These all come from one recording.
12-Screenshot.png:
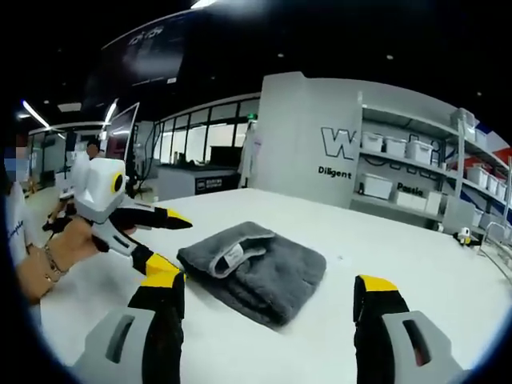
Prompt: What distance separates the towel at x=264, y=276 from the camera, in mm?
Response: Approximately 231 mm.

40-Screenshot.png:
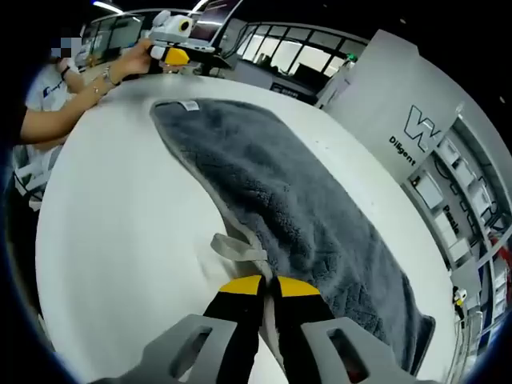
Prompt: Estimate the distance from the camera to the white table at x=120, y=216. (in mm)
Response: Around 113 mm.

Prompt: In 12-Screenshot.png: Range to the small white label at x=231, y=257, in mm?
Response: Estimated at 234 mm.

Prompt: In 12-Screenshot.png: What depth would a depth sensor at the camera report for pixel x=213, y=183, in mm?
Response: I'd say 2419 mm.

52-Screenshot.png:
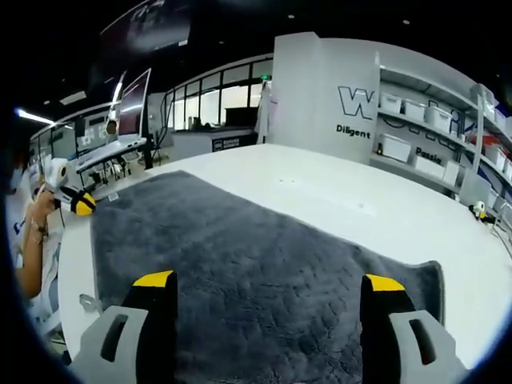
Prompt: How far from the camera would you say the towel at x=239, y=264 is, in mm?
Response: I'd say 200 mm.

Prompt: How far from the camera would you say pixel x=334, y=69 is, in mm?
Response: 1861 mm.

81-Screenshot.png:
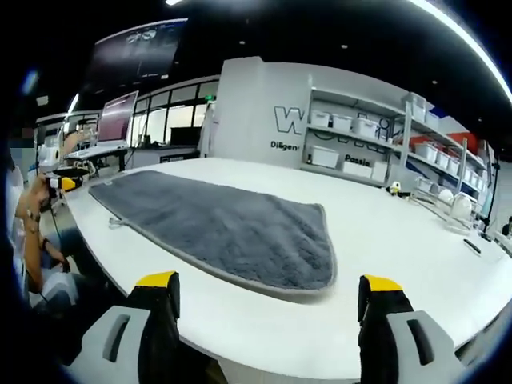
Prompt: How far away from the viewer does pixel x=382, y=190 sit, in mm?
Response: Close to 1018 mm.

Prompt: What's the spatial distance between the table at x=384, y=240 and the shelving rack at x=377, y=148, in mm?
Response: They're about 2788 mm apart.

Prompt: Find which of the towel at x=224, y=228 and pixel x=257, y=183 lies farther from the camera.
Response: That's pixel x=257, y=183.

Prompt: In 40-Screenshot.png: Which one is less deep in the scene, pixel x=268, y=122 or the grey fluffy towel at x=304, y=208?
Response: The grey fluffy towel at x=304, y=208 is closer.

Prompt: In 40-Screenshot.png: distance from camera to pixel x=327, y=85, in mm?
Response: Roughly 1982 mm from the viewpoint.

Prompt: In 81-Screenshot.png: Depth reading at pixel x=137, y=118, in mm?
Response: Around 3909 mm.

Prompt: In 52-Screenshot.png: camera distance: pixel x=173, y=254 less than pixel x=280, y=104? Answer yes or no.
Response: yes

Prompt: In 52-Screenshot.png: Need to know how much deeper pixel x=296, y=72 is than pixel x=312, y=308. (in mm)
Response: Close to 1973 mm.

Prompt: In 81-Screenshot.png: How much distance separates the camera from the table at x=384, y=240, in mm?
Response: That's 306 mm.

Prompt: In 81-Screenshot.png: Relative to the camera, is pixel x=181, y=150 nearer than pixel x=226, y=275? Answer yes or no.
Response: no

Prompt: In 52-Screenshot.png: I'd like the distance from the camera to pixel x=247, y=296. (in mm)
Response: That's 159 mm.

